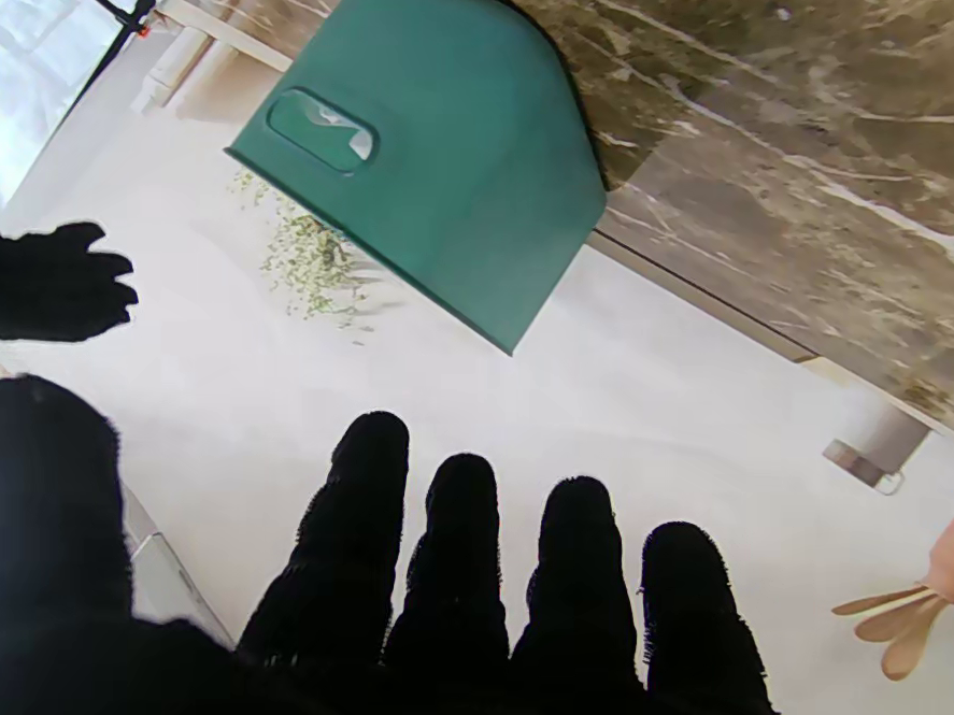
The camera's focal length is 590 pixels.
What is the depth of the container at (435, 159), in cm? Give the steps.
True size ≈ 14.5 cm
Edge pixels: (368, 253), (534, 22)
Apparent size = √((534 - 368)² + (253 - 22)²) = 284 px
Depth = focal length × true size / apparent size = 590 × 14.5 / 284 = 30.1 cm
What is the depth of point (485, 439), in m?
0.65
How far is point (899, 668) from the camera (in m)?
0.47
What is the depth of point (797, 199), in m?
0.29
